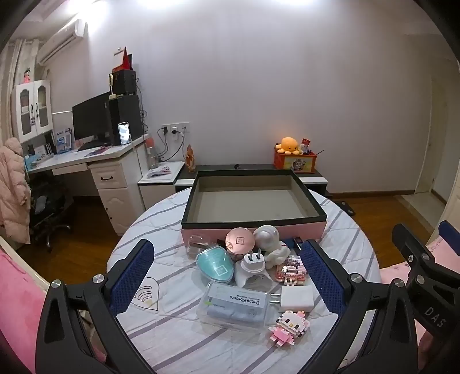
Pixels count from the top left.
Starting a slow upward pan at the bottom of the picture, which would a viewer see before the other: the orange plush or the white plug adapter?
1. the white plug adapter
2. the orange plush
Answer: 1.
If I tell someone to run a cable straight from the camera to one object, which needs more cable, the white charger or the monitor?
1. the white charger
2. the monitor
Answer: 2.
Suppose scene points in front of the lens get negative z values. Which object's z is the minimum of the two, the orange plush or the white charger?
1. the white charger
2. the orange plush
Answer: 2.
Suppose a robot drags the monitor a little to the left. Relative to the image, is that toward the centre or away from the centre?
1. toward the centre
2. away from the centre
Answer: 2.
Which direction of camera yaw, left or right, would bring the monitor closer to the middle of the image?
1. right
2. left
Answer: 2.
